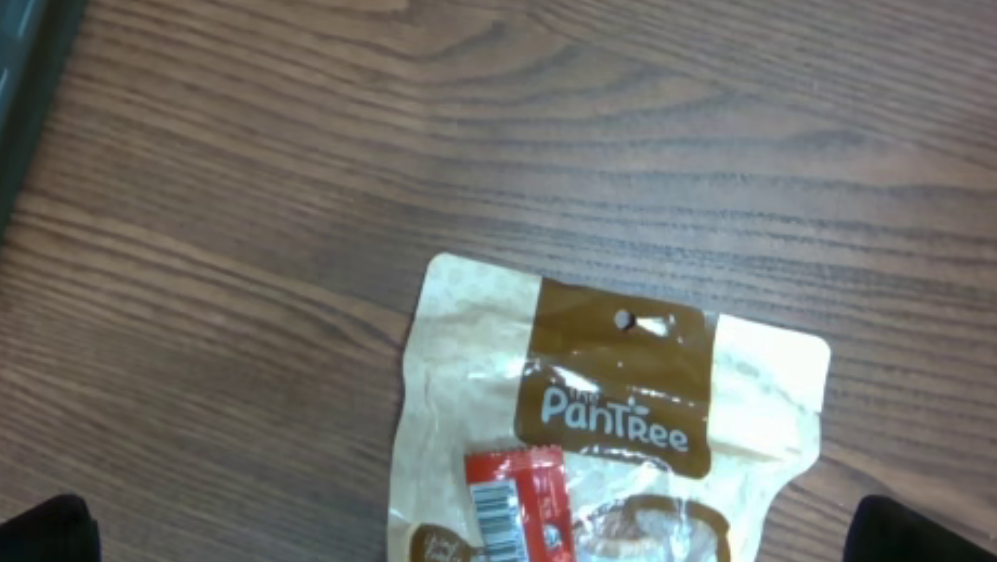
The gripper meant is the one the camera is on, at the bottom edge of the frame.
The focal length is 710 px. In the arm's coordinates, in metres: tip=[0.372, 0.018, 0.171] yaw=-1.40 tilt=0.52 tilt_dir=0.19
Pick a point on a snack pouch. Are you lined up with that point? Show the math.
Snack pouch: pixel (670, 391)
Going straight down, the gripper lands at: (460, 411)
Error right in the image ≈ 0.077 m
Error up in the image ≈ 0.008 m
Image right, in the arm's axes = (cos(yaw), sin(yaw)) = (cos(-1.40), sin(-1.40)) = (0.170, -0.985)
Image up, in the arm's axes = (-sin(yaw), cos(yaw)) = (0.985, 0.170)
Move = error right × image right + error up × image up = 0.077 × (0.170, -0.985) + 0.008 × (0.985, 0.170) = (0.021, -0.074) m
Goal = tip + move = (0.372, 0.018) + (0.021, -0.074) = (0.393, -0.056) m
Length of the move = √(0.021² + (-0.074)²) = 0.077 m
Lined up (within 0.02 m)? 0.077 ≥ 0.02, so no
